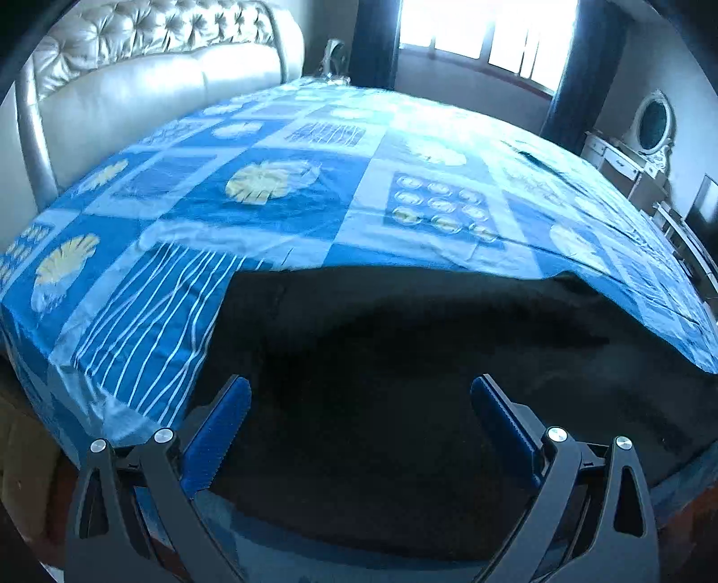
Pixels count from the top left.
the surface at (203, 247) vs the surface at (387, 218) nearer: the surface at (203, 247)
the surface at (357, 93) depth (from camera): 1016 millimeters
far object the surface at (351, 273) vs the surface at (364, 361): the surface at (351, 273)
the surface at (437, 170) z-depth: 420 millimeters
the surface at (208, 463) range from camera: 67 millimeters
